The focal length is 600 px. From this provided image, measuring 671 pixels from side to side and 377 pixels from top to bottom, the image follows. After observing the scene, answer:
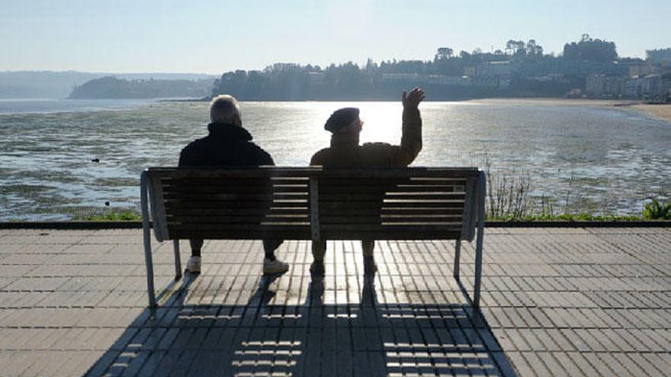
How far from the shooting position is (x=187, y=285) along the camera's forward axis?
15.0 feet

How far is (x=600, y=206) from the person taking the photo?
1547 cm

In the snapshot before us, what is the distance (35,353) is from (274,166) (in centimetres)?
180

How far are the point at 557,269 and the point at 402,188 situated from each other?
6.28 ft

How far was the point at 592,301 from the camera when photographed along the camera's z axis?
4320 millimetres

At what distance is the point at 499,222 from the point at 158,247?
356 cm

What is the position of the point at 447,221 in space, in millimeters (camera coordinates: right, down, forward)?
(754, 220, 4039)

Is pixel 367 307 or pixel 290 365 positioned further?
pixel 367 307

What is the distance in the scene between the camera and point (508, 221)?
21.7 ft

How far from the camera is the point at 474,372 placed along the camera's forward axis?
325 centimetres

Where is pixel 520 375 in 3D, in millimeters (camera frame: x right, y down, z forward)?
(988, 1003, 3223)

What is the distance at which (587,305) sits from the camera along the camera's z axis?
13.9ft

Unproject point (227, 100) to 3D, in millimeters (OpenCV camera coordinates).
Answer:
(-801, -651, 4477)

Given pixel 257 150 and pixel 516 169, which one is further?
pixel 516 169

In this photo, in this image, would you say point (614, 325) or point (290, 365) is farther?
point (614, 325)

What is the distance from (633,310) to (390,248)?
2128 mm

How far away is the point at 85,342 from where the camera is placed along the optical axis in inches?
142

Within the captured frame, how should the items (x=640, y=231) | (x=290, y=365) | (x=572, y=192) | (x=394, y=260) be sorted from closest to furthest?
1. (x=290, y=365)
2. (x=394, y=260)
3. (x=640, y=231)
4. (x=572, y=192)

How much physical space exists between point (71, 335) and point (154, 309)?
558 millimetres

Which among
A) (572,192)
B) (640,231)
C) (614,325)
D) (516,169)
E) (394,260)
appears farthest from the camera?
(516,169)

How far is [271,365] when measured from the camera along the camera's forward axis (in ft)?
10.8

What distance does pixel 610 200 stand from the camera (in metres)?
16.4

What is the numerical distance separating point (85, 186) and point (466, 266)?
1661cm
